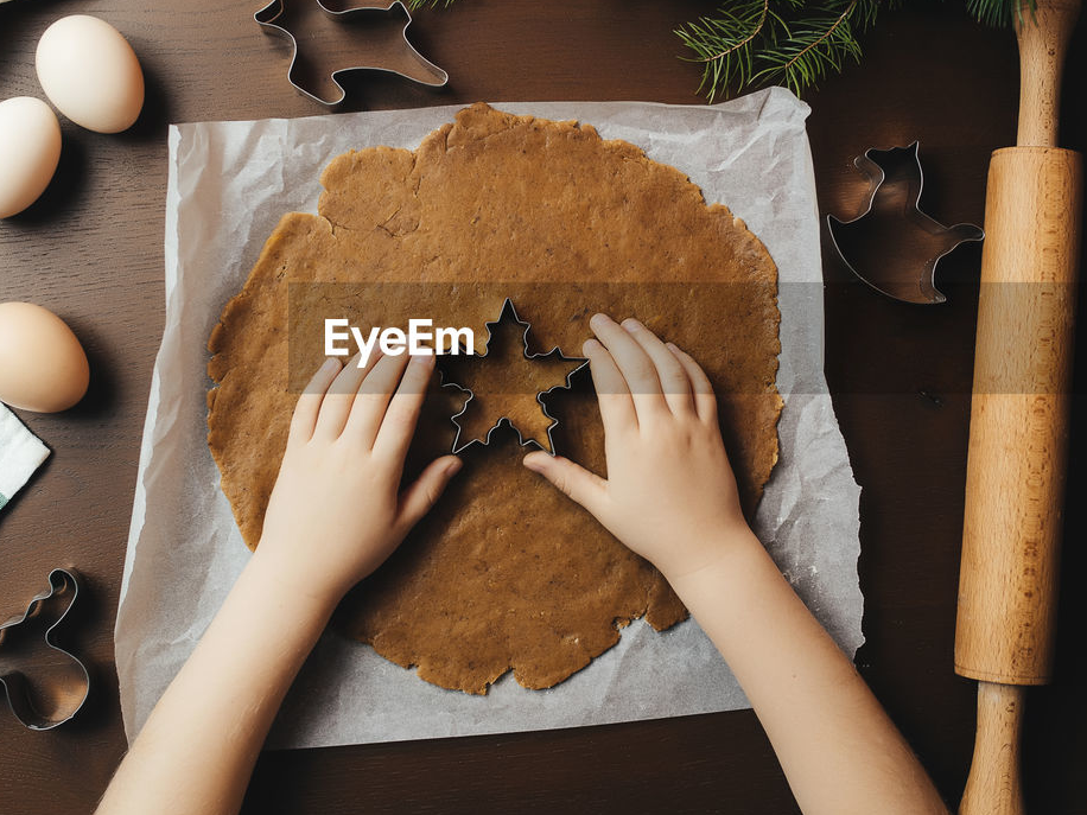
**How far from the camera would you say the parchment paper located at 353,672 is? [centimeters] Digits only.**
42.4

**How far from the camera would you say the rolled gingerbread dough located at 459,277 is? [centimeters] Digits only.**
43.5

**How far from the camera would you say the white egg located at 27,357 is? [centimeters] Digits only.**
39.8

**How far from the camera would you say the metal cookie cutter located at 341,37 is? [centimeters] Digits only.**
44.3

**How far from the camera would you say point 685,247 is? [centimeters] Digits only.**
44.3

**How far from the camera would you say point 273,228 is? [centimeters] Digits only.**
43.5

